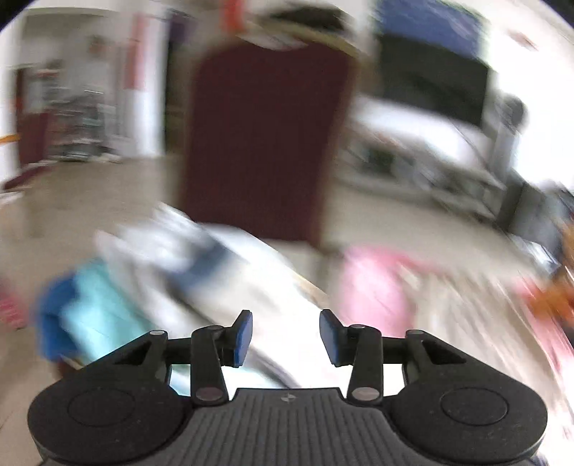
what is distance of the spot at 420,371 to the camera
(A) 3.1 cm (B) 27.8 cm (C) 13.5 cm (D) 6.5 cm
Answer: (D)
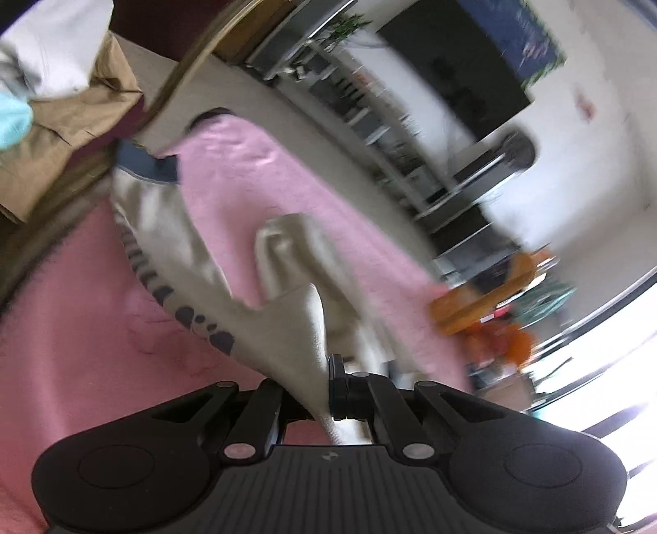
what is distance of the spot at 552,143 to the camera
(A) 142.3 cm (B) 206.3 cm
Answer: (B)
